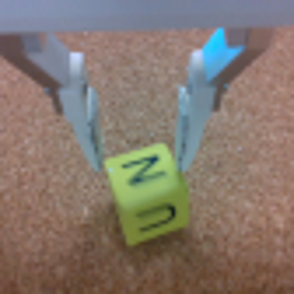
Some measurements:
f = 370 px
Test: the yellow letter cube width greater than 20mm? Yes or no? Yes.
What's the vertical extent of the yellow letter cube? It stands 41mm high.
